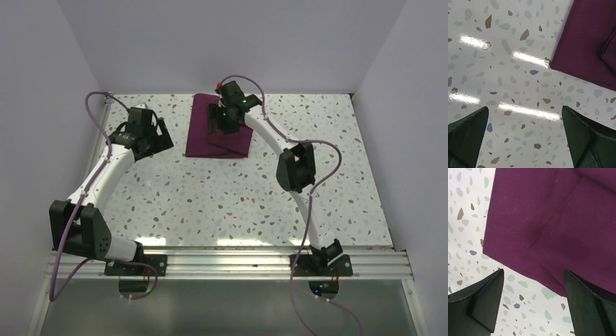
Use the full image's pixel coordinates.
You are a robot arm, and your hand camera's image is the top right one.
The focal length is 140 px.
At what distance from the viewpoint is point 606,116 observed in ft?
1.175

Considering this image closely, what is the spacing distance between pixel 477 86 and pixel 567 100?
0.669 feet

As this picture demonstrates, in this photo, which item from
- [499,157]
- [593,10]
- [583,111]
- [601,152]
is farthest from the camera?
[583,111]

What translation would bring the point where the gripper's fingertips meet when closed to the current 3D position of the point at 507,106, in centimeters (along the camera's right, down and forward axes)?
(-4.5, 2.3, 14.7)

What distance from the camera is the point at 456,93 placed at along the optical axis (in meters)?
0.268

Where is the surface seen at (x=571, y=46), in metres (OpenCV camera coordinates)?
(0.085, -0.079, 0.290)

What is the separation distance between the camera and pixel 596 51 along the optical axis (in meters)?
0.301

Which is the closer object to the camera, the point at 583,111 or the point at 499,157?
the point at 499,157

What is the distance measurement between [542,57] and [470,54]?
146 mm

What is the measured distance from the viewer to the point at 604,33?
11.78 inches

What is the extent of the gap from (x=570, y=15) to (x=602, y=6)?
75 mm

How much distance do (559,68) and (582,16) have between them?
11.8 centimetres

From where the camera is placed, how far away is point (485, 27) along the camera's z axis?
0.262 metres

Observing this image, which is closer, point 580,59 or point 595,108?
point 580,59

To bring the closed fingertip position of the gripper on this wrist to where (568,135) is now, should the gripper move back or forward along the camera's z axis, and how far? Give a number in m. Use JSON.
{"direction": "back", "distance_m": 0.024}

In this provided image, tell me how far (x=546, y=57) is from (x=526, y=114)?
0.135 meters

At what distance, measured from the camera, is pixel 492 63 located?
27.5cm

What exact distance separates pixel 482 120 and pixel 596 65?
27.1 centimetres

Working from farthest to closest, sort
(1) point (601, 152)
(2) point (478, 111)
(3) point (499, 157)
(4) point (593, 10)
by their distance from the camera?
(3) point (499, 157), (4) point (593, 10), (2) point (478, 111), (1) point (601, 152)

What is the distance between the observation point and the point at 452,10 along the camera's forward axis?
0.245 m

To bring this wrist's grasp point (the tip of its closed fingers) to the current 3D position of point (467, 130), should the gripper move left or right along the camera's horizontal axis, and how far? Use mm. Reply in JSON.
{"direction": "left", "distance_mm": 39}

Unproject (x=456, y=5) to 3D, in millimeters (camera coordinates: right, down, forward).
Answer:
(-136, -141, 246)

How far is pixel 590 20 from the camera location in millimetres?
288

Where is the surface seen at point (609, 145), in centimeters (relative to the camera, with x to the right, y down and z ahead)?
(3.5, 2.8, 6.1)

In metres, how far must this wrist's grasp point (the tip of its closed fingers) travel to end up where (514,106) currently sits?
0.155

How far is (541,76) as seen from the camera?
0.989ft

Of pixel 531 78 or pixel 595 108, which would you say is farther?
pixel 595 108
